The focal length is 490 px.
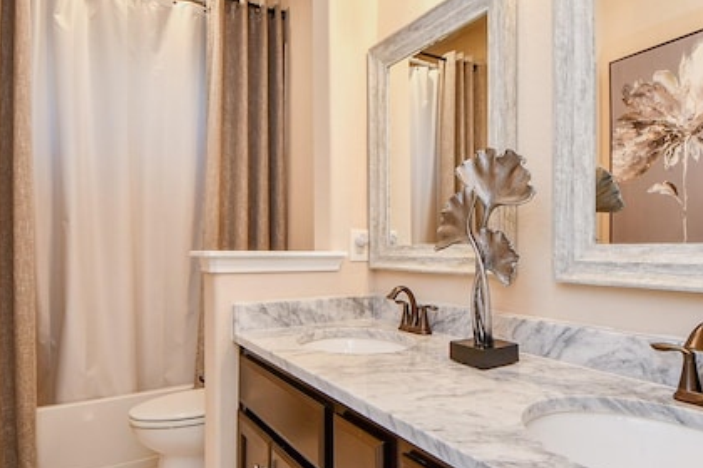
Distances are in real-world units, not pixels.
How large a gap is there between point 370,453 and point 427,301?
2.76 feet

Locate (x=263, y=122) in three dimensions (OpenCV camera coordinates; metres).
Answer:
(-0.43, -0.56, 2.54)

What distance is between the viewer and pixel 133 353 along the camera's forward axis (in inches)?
97.6

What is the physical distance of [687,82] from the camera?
0.93 meters

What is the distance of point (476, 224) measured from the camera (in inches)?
56.3

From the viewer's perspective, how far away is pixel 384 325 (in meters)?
1.81

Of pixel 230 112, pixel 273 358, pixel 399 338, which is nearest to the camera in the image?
pixel 273 358

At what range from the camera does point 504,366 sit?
1.12 m

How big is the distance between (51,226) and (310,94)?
1.30 meters

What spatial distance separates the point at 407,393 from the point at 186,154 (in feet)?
6.61

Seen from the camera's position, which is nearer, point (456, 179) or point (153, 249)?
point (456, 179)

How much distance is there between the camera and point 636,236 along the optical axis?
3.29 ft

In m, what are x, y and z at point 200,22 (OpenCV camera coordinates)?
(-0.75, -1.07, 2.61)

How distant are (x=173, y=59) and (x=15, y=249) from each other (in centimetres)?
113

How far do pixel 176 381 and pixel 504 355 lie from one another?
78.0 inches

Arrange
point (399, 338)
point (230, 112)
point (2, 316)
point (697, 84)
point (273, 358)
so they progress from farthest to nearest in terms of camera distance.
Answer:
point (230, 112) > point (2, 316) > point (399, 338) > point (273, 358) > point (697, 84)

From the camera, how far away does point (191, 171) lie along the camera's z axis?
8.49 feet

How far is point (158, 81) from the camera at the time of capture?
2550 mm

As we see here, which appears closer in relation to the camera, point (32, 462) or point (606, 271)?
point (606, 271)

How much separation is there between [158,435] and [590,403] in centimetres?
170

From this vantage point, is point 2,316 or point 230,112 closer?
point 2,316

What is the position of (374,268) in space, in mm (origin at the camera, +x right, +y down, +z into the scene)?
(101, 141, 1966)

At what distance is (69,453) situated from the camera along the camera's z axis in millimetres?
2330
